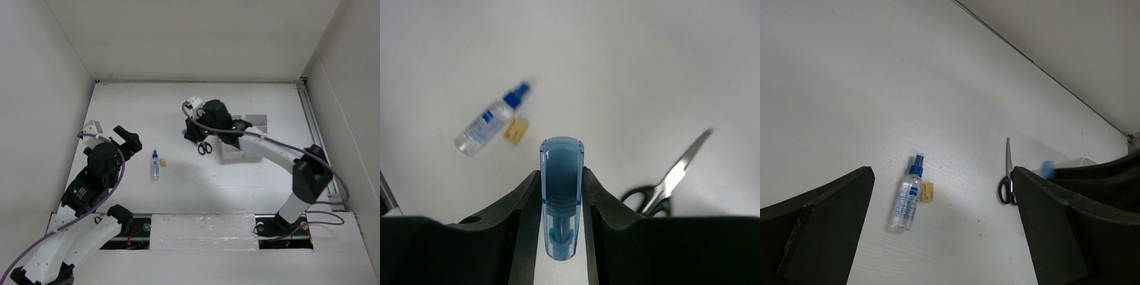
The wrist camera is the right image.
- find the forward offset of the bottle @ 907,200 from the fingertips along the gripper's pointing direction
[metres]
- 0.085 metres
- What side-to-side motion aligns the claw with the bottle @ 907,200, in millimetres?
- 66 millimetres to the left
